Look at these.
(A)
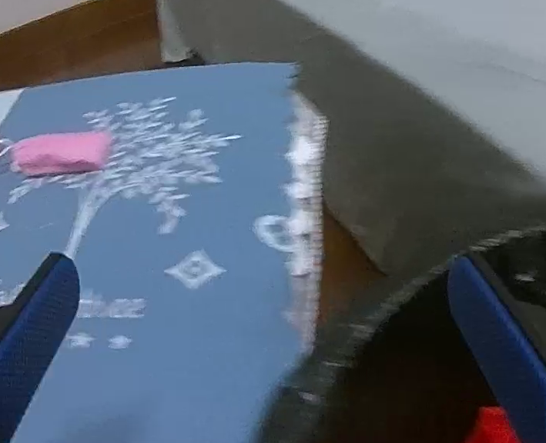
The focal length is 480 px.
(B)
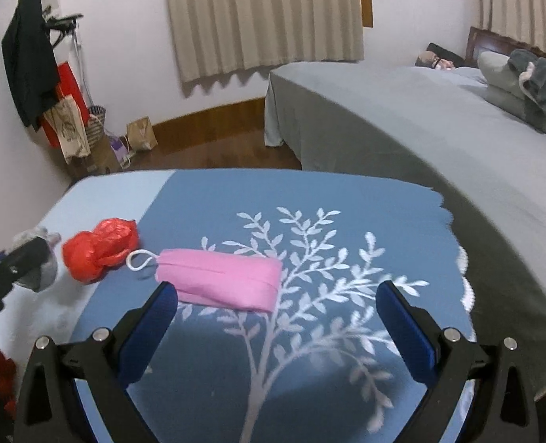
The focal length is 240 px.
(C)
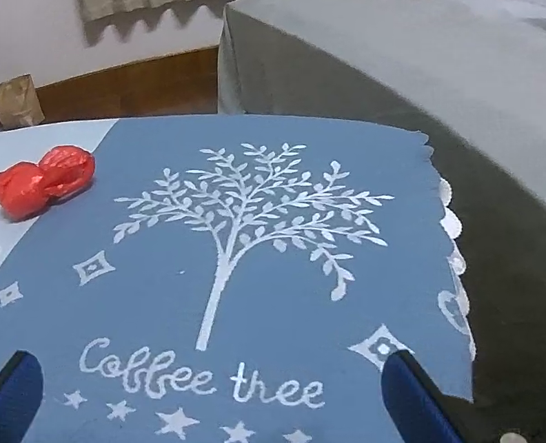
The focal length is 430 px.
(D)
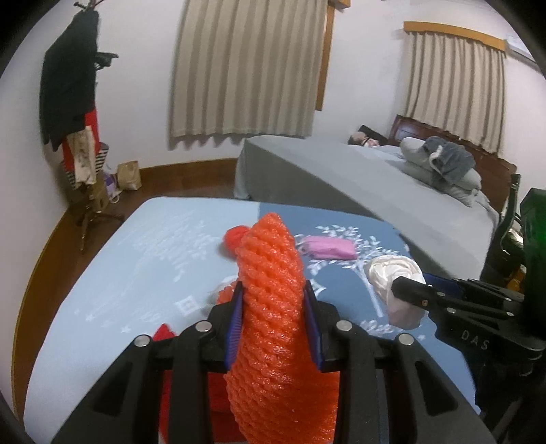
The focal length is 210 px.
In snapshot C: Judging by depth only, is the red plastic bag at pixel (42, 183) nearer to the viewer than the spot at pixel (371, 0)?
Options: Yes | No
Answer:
Yes
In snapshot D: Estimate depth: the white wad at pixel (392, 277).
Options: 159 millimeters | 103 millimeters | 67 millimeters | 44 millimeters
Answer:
159 millimeters
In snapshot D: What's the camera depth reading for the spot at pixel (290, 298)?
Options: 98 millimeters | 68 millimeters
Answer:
98 millimeters
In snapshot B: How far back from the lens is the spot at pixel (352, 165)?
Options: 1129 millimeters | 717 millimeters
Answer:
717 millimeters
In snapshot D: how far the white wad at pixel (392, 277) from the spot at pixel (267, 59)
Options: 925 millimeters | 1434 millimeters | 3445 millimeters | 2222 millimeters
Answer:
2222 millimeters
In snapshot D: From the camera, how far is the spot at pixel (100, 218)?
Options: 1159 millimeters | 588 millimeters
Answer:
1159 millimeters
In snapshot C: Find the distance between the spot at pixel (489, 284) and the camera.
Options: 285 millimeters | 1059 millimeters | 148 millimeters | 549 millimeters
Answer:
549 millimeters
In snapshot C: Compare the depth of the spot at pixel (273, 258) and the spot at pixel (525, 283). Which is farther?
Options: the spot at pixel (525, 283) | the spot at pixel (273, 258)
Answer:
the spot at pixel (525, 283)
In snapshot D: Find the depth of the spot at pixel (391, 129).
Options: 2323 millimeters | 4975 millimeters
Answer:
2323 millimeters
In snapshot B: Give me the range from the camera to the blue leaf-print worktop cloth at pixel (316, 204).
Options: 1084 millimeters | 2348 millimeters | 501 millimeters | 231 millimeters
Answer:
231 millimeters
